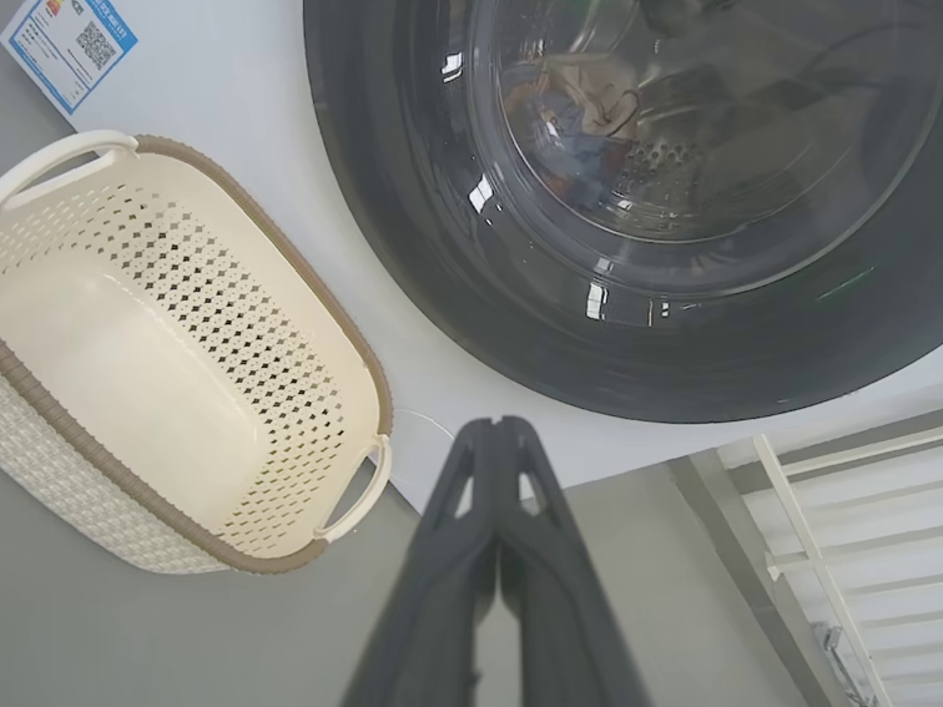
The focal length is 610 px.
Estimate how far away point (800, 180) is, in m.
0.425
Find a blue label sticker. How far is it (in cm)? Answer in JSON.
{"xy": [72, 39], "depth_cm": 44.4}
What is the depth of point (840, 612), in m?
1.592
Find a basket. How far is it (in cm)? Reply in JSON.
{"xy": [145, 360], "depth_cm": 48.9}
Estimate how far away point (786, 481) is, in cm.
150.7
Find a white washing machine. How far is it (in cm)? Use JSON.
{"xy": [877, 139], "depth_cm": 38.4}
